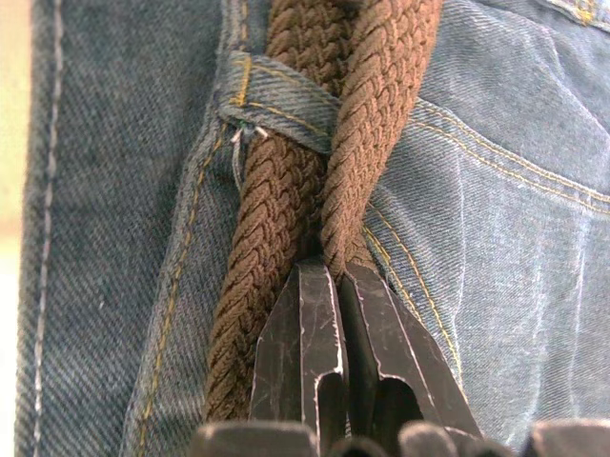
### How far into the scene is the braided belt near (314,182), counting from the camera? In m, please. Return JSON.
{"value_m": 0.086}

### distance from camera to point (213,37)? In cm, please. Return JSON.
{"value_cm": 8.7}

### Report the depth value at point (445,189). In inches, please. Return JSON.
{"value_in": 4.4}

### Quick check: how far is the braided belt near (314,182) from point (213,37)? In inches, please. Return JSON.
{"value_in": 1.6}

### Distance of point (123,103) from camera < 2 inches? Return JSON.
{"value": false}

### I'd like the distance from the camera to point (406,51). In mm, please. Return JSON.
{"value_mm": 82}

